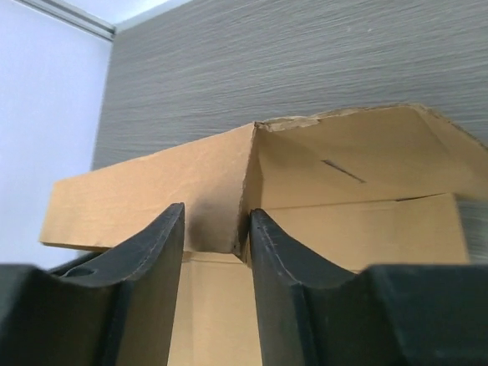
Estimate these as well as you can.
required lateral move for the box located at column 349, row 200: right
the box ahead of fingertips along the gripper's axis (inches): 3
